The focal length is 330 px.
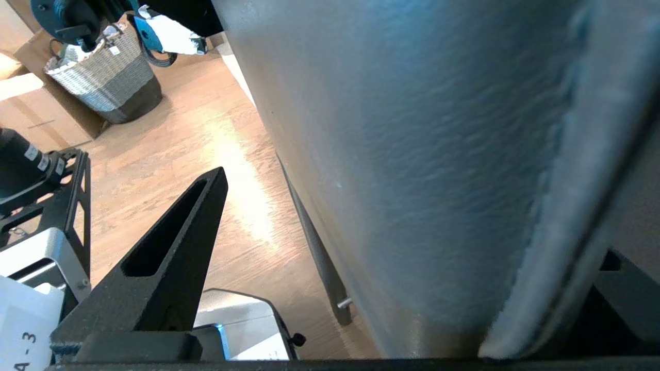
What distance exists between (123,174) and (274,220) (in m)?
0.864

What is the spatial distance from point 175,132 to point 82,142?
1.666 feet

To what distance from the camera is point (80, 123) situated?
1.614 m

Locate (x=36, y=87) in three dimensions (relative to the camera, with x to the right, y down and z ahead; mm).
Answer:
(-1306, -442, 1463)

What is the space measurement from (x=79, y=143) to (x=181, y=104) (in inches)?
21.07

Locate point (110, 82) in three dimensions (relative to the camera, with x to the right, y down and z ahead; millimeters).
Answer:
(-1057, -500, 1582)

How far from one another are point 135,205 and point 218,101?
2.410 ft

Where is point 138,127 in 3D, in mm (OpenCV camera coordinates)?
(-1041, -325, 1793)

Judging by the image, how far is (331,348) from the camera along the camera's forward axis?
0.752m

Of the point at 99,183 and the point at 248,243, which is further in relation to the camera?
the point at 99,183

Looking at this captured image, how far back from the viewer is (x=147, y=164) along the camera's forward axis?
4.885ft

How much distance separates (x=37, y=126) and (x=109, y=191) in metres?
0.564

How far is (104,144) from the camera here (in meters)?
1.746

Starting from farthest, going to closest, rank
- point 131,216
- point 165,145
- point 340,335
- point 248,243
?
point 165,145 → point 131,216 → point 248,243 → point 340,335

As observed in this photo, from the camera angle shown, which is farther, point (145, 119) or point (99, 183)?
point (145, 119)

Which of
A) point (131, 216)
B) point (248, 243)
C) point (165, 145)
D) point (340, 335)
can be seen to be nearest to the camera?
point (340, 335)

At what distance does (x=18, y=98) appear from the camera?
1.473m

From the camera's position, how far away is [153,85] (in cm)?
179.0

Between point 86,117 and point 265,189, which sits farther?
point 86,117

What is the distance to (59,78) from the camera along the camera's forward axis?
1478 mm

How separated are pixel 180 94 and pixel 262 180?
1.103m

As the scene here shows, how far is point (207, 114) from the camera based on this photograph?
5.584ft

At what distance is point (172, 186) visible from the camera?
133.3 centimetres
